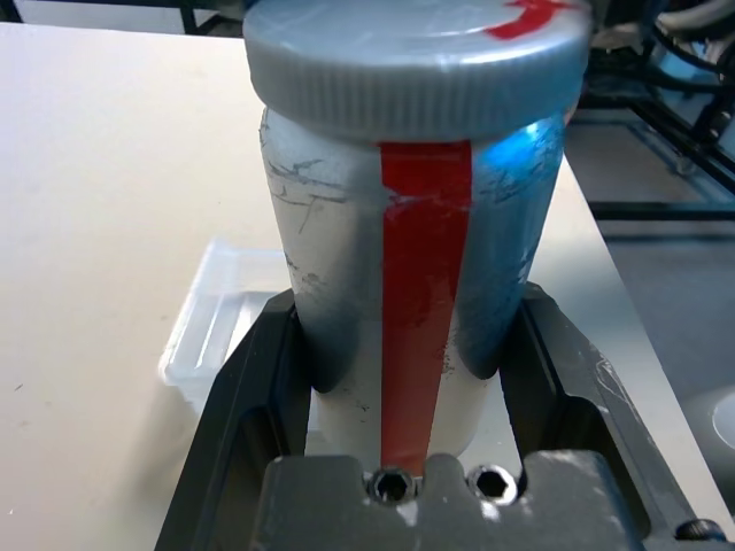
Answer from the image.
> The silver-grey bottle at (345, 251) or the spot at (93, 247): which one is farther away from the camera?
the spot at (93, 247)
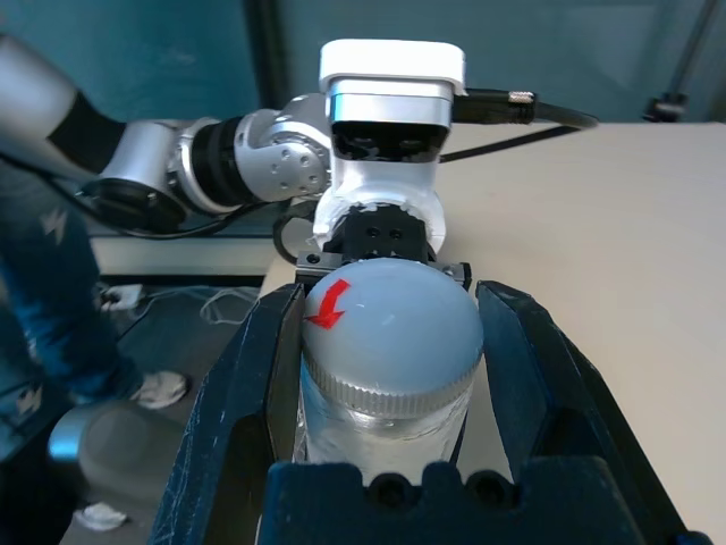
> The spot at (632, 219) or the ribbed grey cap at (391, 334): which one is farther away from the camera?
the spot at (632, 219)
